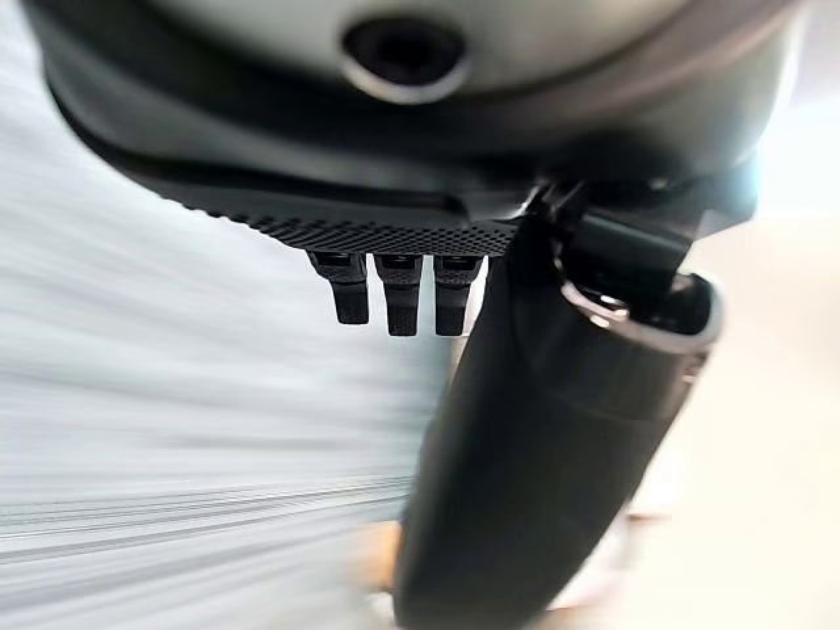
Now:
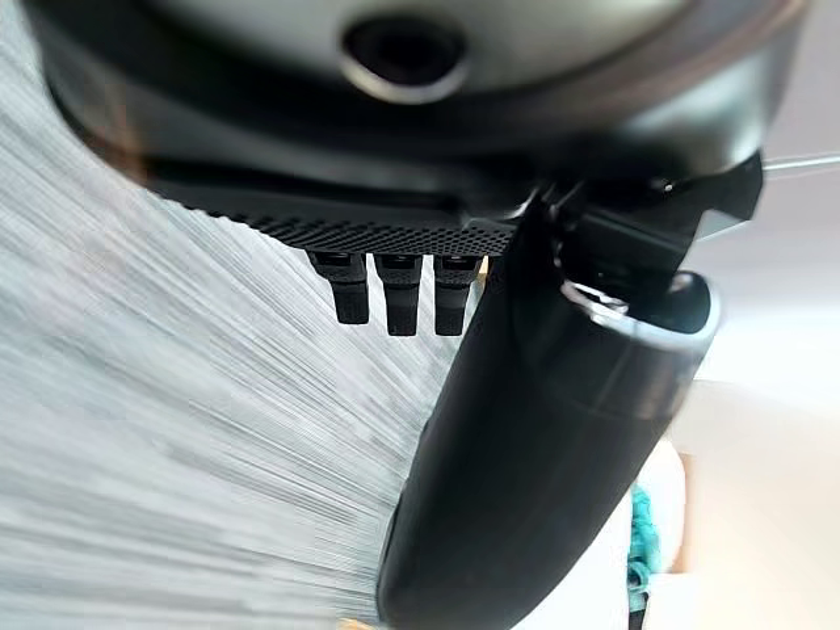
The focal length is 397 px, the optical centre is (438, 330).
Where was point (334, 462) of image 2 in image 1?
[332, 410]
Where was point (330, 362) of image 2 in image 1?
[294, 327]
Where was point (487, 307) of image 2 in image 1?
on the gripper
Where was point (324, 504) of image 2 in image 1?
[337, 446]
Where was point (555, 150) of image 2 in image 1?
on the gripper
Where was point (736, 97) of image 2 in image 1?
on the gripper
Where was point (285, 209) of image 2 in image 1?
on the gripper
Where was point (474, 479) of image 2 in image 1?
on the gripper
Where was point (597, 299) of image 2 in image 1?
on the gripper
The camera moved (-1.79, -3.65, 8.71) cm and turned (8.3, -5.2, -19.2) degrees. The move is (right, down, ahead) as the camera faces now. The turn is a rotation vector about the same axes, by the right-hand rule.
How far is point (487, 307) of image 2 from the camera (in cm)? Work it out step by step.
In image 1: it moves with the camera, so can't triangulate
Depth ≈ 6.7 cm
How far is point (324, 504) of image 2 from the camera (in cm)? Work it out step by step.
In image 1: (337, 446)
Lens distortion: small
With the camera's turn undone = (337, 446) rotated by (-8.3, 5.2, 19.2) degrees = (327, 471)
Shift in y = 471 - 504 = -33 px
Pixels from centre = 471 - 330 = 141 px
Depth = (focal length * move down - pixels from centre * move ahead) / shift = (397 * (-3.65) - 141 * 8.71) / (-33) = (-1449.05 - 1228.11) / (-33) = -2677.16 / (-33) = 81.1 cm
